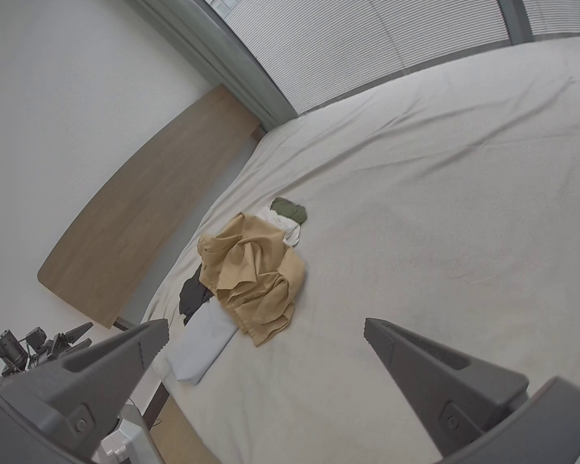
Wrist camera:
Between the surface at (132, 242) and the surface at (178, 173), the one more in the foreground is the surface at (132, 242).
A string stretched from the surface at (178, 173) to the surface at (177, 189) would measure 8.4 cm.
The photo places the surface at (265, 226) at a depth of 50.6 cm.
